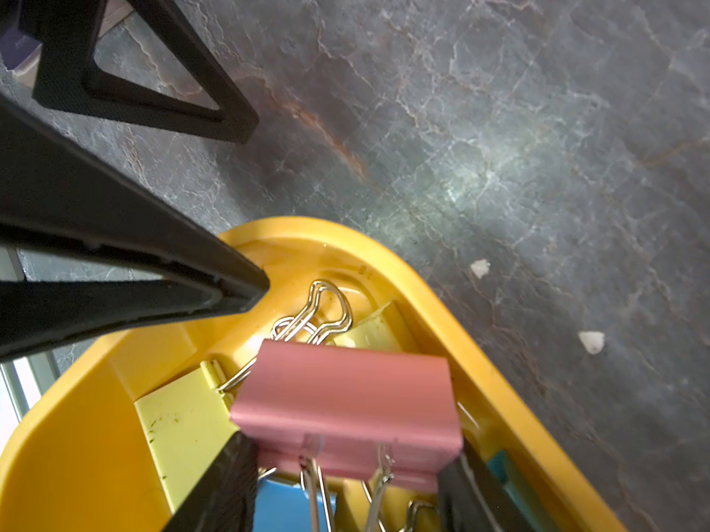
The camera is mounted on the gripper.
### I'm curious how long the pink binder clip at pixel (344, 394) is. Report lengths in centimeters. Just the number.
5.2

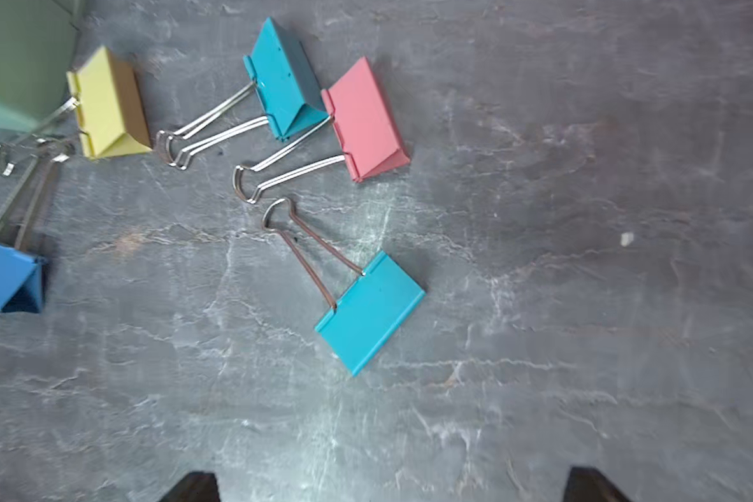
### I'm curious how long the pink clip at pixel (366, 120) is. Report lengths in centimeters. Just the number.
5.4

